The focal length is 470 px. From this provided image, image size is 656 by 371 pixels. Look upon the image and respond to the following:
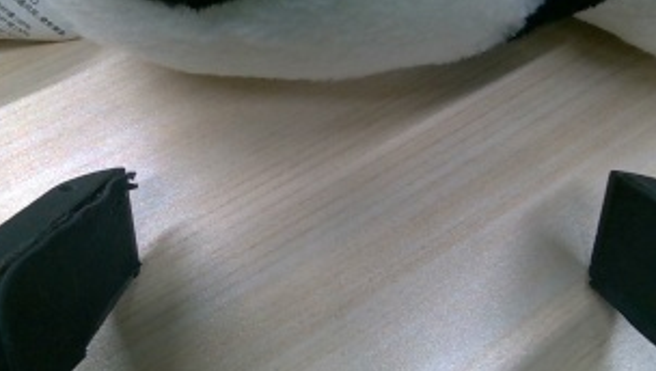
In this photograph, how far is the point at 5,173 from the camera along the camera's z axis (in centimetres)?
10.6

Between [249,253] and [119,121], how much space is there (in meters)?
0.046

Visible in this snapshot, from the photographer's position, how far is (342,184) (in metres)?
0.106

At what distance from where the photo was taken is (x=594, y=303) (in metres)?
0.096

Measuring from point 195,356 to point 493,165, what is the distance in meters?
0.076

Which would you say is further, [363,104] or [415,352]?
[363,104]

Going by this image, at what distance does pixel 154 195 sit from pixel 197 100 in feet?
0.085

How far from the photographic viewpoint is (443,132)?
11.1cm

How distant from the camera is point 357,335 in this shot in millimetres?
93

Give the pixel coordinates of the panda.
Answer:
[350, 3]

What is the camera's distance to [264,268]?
0.322 feet

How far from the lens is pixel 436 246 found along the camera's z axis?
100 millimetres

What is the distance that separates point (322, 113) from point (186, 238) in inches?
1.68

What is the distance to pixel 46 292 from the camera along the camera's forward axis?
0.203ft

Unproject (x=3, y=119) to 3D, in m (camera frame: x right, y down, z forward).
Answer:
(-0.079, -0.016, 0.111)

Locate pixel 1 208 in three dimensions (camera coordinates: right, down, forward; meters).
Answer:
(-0.072, 0.005, 0.102)

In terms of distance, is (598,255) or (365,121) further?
(365,121)
